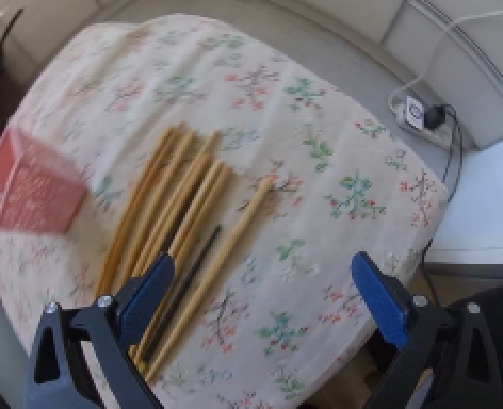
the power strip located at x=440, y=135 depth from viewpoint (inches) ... 16.3
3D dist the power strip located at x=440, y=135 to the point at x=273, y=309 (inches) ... 24.4
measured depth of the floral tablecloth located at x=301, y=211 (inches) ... 6.7
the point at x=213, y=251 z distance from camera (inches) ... 6.7
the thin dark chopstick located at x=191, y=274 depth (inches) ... 6.6
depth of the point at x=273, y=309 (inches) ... 6.3
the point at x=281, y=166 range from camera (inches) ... 7.0
